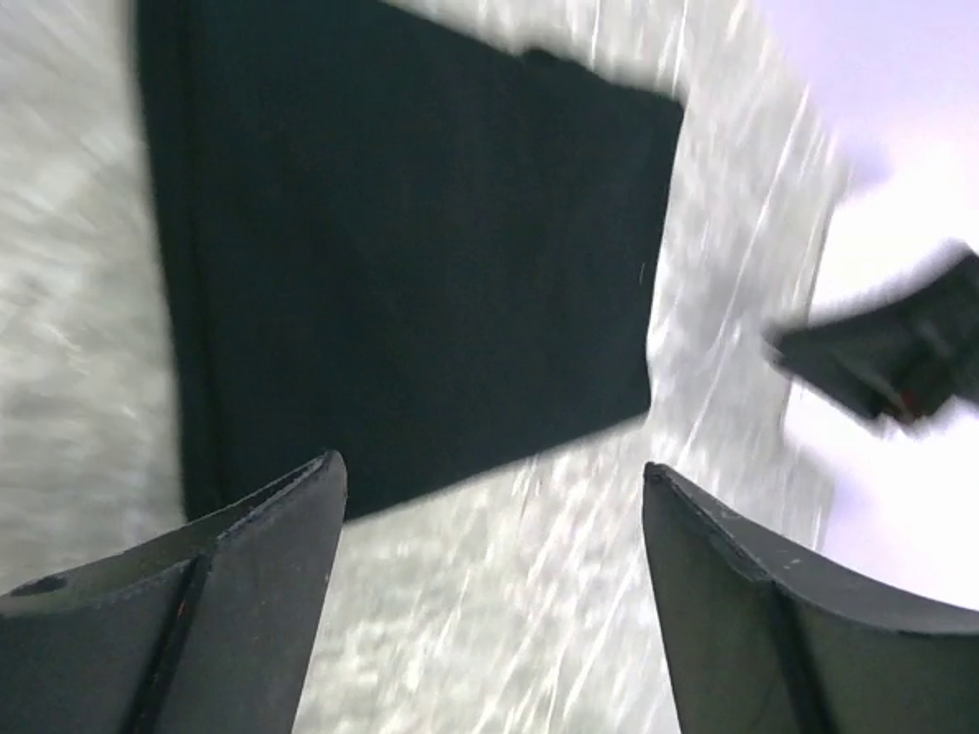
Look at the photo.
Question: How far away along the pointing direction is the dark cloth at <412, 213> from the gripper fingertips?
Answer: 18.3 centimetres

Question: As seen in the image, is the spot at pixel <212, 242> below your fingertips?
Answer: No

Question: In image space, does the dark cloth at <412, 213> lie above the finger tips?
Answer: Yes

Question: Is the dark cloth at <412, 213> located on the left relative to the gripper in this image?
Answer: Yes

